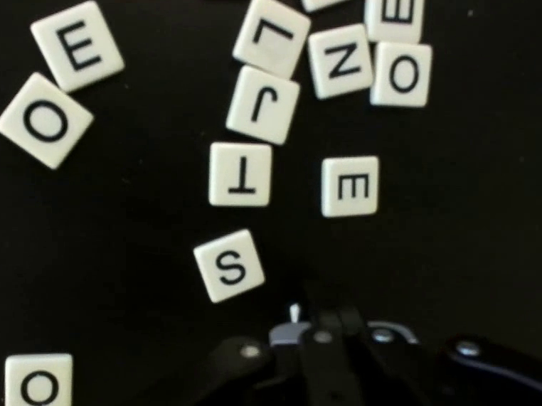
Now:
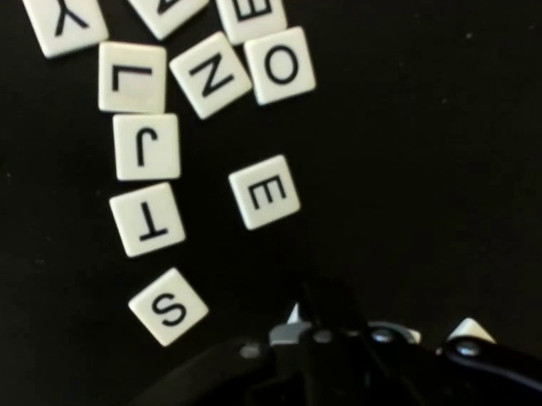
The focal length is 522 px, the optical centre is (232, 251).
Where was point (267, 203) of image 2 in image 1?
[349, 196]
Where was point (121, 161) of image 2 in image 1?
[236, 110]
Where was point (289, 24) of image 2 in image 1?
[422, 40]
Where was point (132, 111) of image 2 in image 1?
[263, 67]
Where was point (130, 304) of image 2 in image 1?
[196, 251]
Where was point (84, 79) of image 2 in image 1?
[228, 22]
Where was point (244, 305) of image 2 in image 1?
[297, 287]
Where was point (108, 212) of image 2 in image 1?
[206, 155]
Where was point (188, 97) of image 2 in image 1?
[314, 74]
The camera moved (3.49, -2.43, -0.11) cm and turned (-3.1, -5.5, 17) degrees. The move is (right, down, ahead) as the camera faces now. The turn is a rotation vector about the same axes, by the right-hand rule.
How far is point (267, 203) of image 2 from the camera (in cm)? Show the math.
Same point in image 1: (349, 196)
Lens distortion: small
Without the rotation = (349, 196) rotated by (3.1, 5.5, -17) degrees = (377, 125)
Disparity in x = 377 - 267 = 110 px
Pixels from centre = 377 - 232 = 145 px
Depth = (focal length * move right - pixels from centre * move ahead) / disparity = (522 * 3.49 - 145 * (-0.11)) / 110 = (1821.78 - (-15.95)) / 110 = 1837.73 / 110 = 16.7 cm
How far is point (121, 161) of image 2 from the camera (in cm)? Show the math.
Same point in image 1: (236, 110)
Lens distortion: small
Without the rotation = (236, 110) rotated by (3.1, 5.5, -17) degrees = (240, 77)
Disparity in x = 240 - 121 = 119 px
Pixels from centre = 240 - 232 = 8 px
Depth = (focal length * move right - pixels from centre * move ahead) / disparity = (522 * 3.49 - 8 * (-0.11)) / 119 = (1821.78 - (-0.88)) / 119 = 1822.66 / 119 = 15.3 cm
